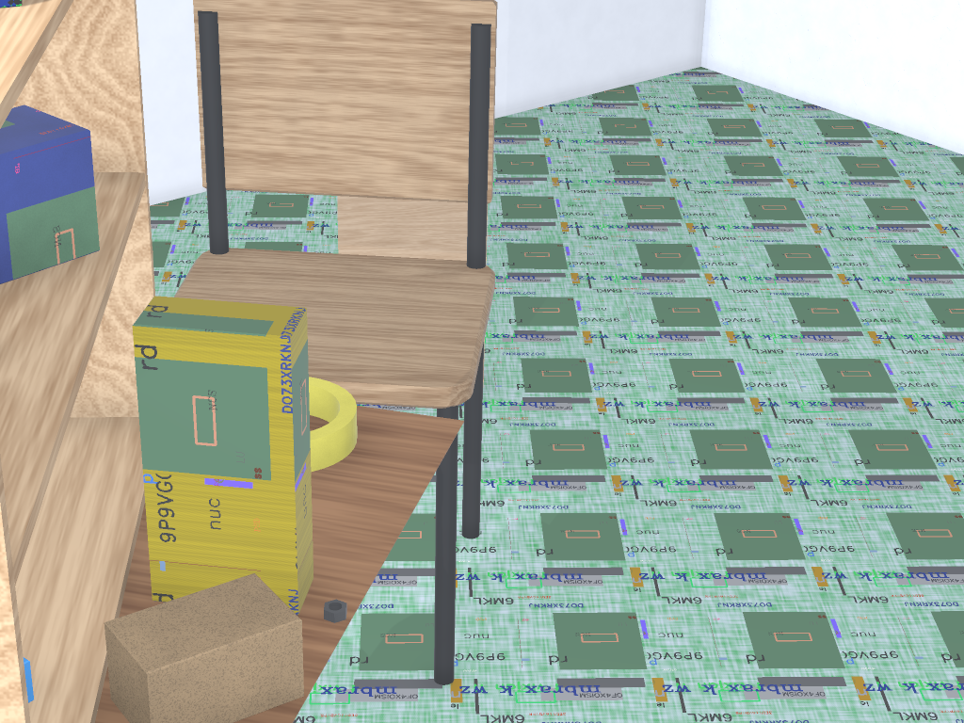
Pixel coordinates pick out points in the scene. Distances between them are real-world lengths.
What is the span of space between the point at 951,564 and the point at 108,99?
1963 mm

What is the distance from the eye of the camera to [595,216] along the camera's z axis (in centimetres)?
404.5

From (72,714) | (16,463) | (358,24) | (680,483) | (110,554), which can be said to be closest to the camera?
(16,463)

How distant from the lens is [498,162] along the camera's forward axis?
4.35 metres

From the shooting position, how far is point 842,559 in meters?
2.79

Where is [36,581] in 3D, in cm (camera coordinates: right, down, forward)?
(-26.2, 12.9, 106.0)

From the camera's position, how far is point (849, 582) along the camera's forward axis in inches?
107.69

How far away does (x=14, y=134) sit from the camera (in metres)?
1.00

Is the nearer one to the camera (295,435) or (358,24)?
(295,435)

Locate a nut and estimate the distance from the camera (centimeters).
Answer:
(335, 611), 104.2 centimeters

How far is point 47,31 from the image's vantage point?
0.83 meters

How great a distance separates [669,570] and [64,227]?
185.2 centimetres

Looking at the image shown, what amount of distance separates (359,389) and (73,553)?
3.947ft

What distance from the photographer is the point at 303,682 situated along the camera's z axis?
976 millimetres

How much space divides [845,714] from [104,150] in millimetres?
1604

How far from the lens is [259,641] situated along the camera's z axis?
947 millimetres

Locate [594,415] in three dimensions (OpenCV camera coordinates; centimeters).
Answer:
(19.9, 9.6, 319.9)

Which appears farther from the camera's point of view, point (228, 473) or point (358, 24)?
point (358, 24)
